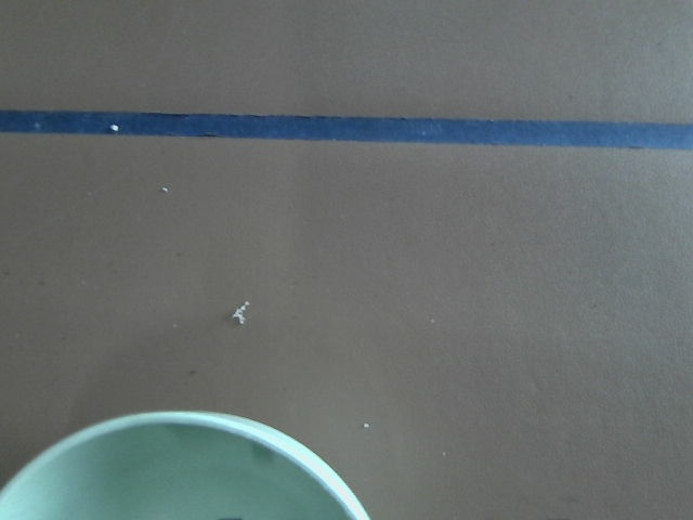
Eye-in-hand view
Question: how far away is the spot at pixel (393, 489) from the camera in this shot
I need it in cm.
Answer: About 19.2 centimeters

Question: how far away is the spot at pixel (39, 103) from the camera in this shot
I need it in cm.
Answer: About 21.6 centimeters

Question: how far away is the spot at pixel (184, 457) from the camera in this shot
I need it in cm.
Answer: About 17.8 centimeters

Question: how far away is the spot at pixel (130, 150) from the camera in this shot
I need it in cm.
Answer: About 21.1 centimeters

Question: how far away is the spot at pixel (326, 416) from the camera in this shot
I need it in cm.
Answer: About 19.6 centimeters

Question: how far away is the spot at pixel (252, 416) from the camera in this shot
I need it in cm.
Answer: About 19.9 centimeters

